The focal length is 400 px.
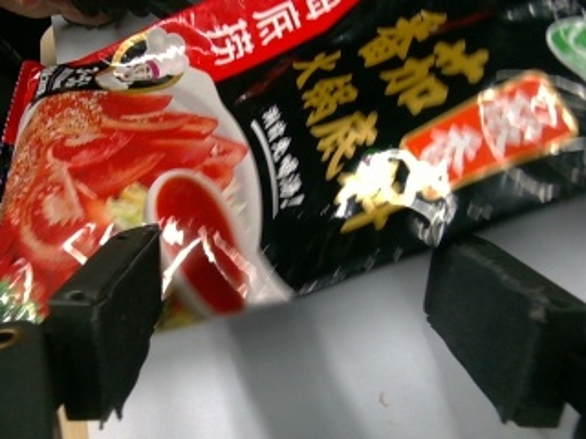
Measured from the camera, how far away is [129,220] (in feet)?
0.385

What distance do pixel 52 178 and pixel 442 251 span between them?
122 mm

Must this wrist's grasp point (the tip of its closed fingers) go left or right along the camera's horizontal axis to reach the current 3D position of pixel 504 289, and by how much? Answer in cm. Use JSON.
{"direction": "right", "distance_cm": 4.0}

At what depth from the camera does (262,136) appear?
0.413 ft

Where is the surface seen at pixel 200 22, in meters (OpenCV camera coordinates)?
(-0.037, -0.079, 0.156)

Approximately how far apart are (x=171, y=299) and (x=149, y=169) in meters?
0.051

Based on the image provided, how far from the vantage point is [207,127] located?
13.4 centimetres

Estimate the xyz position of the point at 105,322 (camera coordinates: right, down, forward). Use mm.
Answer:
(-31, 17, 64)

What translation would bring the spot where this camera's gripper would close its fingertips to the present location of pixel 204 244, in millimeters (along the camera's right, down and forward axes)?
(-24, 1, 2)

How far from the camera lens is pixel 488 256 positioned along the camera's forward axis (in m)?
0.082

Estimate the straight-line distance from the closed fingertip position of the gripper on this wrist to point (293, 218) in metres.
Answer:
0.007

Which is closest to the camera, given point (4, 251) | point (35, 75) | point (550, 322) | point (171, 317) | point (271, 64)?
point (550, 322)

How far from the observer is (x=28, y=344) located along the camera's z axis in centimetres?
5.8

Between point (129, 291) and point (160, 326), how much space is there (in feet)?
0.068

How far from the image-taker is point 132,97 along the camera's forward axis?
5.88 inches

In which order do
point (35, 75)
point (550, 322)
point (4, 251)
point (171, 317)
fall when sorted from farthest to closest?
point (35, 75), point (4, 251), point (171, 317), point (550, 322)

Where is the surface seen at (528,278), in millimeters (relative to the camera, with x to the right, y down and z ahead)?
(42, 11, 75)

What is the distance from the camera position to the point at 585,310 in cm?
6.8

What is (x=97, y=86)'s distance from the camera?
0.512 feet

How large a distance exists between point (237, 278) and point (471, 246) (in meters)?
0.060

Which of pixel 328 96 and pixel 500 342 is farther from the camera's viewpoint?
pixel 328 96

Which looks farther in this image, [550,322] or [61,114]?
[61,114]

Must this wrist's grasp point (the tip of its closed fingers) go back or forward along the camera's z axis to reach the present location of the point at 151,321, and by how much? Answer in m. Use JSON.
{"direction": "back", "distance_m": 0.030}

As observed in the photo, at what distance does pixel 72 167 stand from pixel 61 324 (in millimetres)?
85

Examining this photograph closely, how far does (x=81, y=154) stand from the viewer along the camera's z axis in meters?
0.132

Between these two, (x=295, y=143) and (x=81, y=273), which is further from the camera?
(x=295, y=143)

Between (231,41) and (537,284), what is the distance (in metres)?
0.128
